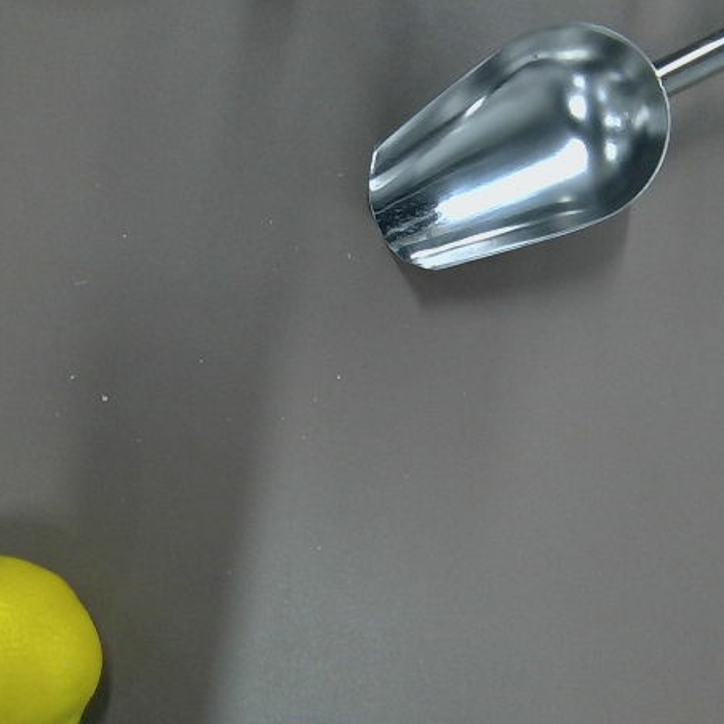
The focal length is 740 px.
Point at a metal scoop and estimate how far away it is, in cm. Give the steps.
Position in the image: (523, 144)
Endpoints: (575, 24), (642, 190)
Size in pixels = sqrt((642 - 575)**2 + (190 - 24)**2) = 179 px
Real size ~ 8.6 cm
Distance from the camera = focal length * real size / size in pixels = 740 * 8.6 / 179 = 35.6 cm
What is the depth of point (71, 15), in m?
0.38
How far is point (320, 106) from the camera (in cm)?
38.6
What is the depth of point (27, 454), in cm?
37.0
